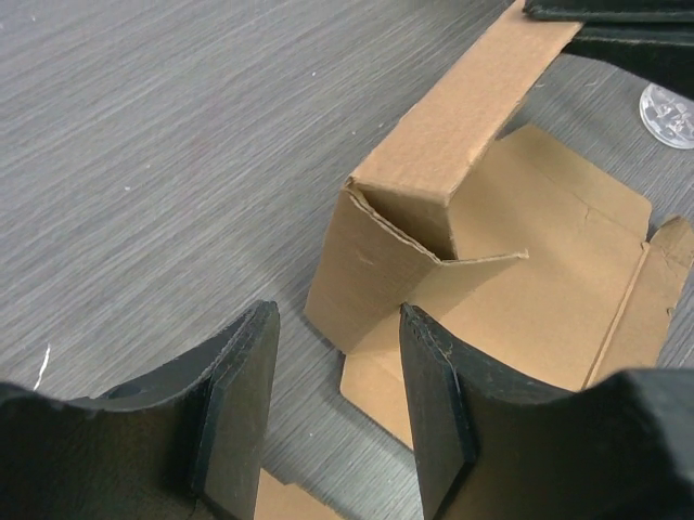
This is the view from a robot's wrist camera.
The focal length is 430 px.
closer one (the surface at [242, 62], the surface at [36, 373]): The surface at [36, 373]
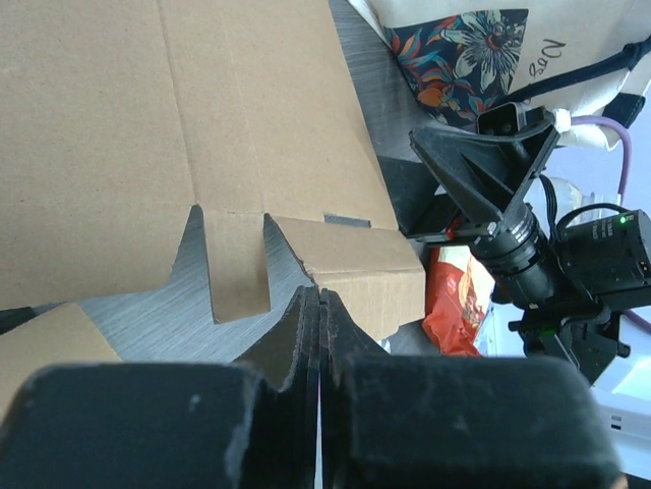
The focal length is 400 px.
closer one (the surface at [4, 349], the surface at [237, 326]): The surface at [4, 349]
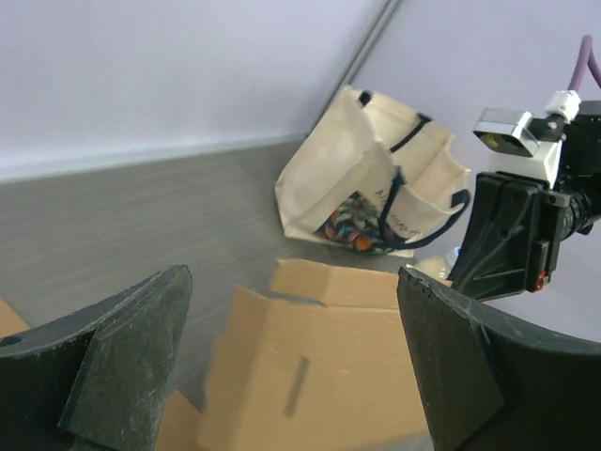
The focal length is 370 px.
closer one (the surface at [362, 336], the surface at [424, 81]): The surface at [362, 336]
